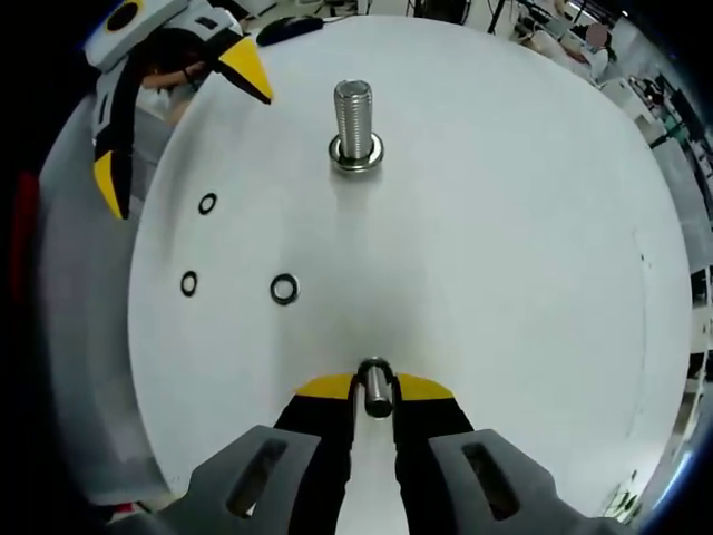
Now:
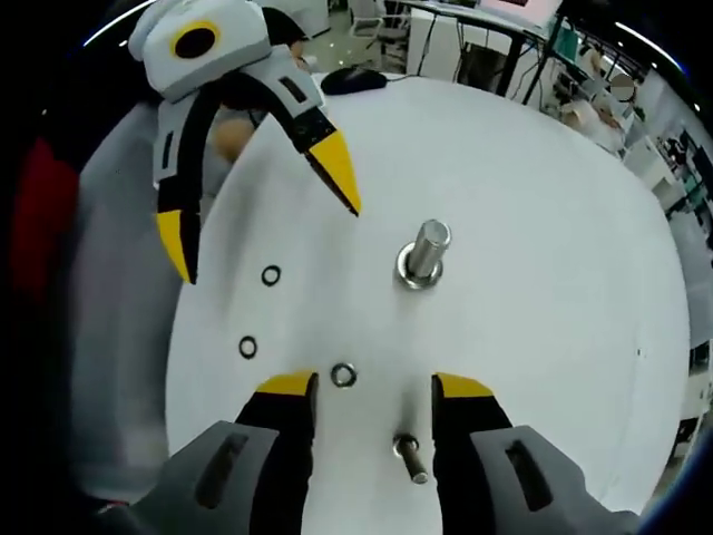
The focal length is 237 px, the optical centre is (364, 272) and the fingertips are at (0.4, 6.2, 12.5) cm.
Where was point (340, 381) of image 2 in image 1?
[280, 296]
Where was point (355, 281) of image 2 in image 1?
[290, 183]
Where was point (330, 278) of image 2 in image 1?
[264, 187]
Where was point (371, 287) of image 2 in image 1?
[307, 182]
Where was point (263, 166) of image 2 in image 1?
[203, 116]
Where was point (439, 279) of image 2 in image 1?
[380, 163]
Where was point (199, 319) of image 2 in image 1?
[148, 273]
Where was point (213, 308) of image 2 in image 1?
[157, 258]
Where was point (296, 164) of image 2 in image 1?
[233, 103]
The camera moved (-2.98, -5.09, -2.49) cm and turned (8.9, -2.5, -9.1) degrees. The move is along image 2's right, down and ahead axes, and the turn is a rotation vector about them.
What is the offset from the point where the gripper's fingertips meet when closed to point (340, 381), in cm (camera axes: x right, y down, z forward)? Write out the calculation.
Same point in image 1: (280, 296)
Lens distortion: too large to triangulate
Estimated depth ~ 16.0 cm
Right of the camera ~ -1.8 cm
Down from the camera ~ 8.0 cm
Offset = (right, down, depth) - fingertips = (-1.8, 8.0, 16.0) - (0.4, 6.2, 12.5) = (-2.2, 1.8, 3.5) cm
Between the fingers? no
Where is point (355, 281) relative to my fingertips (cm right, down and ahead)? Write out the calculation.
Same point in image 1: (290, 183)
Lens distortion: too large to triangulate
Estimated depth ~ 18.7 cm
Right of the camera = (x - centre x) * depth / focal length = (355 - 364) * 18.7 / 237 = -0.7 cm
Down from the camera = (y - centre y) * depth / focal length = (281 - 272) * 18.7 / 237 = 0.7 cm
Offset = (right, down, depth) - fingertips = (-0.7, 0.7, 18.7) - (0.4, 6.2, 12.5) = (-1.1, -5.5, 6.2) cm
Between the fingers? no
